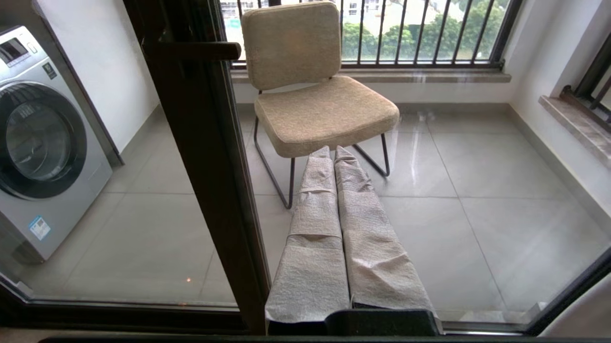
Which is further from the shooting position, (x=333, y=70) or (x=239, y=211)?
(x=333, y=70)

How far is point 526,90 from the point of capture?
185.4 cm

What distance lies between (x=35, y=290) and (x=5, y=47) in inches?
35.70

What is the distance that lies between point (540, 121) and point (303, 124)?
4.556ft

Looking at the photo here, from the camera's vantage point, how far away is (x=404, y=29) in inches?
71.63

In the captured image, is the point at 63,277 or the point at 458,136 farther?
the point at 458,136

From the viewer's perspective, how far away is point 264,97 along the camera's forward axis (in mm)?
1546

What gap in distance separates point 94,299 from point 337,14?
1.633 meters

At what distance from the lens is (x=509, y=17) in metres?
1.825

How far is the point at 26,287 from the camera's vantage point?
1.158 metres

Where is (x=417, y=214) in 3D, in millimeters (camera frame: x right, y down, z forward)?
(515, 162, 1435)

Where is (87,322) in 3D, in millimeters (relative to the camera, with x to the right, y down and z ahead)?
(-778, 508, 1096)

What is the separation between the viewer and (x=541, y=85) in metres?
1.730

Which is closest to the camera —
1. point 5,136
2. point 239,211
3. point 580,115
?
point 239,211

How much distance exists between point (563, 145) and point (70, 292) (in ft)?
7.716

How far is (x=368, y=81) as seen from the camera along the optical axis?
1.916 m

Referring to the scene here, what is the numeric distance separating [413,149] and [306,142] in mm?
780

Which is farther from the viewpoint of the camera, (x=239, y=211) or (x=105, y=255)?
(x=105, y=255)

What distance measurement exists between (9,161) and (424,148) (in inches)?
72.89

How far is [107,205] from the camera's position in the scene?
1526 millimetres

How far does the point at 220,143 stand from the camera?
500 millimetres

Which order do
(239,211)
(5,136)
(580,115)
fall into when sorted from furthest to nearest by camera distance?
(580,115), (5,136), (239,211)

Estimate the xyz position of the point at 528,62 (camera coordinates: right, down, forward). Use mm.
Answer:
(1324, -707, 1832)
